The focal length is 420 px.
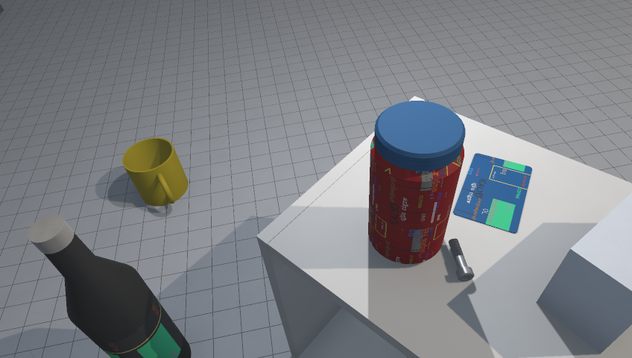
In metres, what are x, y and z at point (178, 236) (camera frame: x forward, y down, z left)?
(0.725, 0.099, 0.236)

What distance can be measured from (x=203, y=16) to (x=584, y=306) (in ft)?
4.255

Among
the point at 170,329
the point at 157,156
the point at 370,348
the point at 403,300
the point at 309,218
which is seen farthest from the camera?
the point at 157,156

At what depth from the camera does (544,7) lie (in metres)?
1.191

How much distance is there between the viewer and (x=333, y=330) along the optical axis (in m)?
0.578

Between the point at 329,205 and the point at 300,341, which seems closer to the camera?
the point at 329,205

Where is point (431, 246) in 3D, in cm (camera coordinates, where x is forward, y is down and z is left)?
(32.5, 5.2, -8.9)

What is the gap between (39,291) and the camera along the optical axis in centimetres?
67.0

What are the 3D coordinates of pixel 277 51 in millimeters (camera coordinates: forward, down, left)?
(1129, -340, 103)

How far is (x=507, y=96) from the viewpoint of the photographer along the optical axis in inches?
36.40

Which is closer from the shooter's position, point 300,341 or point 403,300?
point 403,300

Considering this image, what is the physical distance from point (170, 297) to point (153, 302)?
0.581 ft

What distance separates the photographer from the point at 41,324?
630 millimetres

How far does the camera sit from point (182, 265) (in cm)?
68.4

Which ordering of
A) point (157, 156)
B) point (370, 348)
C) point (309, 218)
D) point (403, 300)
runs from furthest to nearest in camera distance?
1. point (157, 156)
2. point (370, 348)
3. point (309, 218)
4. point (403, 300)

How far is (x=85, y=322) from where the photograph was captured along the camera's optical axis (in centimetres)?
41.6

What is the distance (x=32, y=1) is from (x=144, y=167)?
1146 mm

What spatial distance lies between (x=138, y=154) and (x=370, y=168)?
0.603 meters

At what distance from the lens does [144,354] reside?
1.582ft

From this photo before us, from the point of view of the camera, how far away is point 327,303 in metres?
0.548

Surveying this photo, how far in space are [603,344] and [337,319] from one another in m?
0.358

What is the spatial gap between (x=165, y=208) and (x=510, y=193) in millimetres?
597

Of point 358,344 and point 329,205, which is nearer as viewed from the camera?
point 329,205
